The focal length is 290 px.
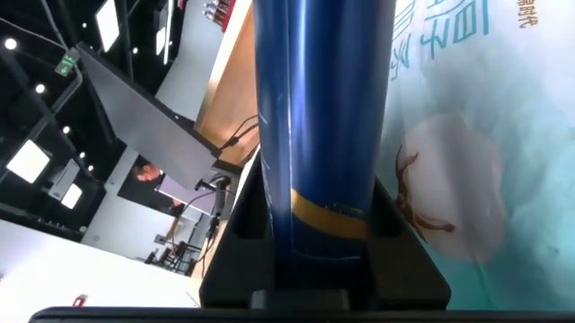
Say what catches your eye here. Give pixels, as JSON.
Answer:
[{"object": "dark blue packet", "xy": [322, 99]}]

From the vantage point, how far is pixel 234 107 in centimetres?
74.8
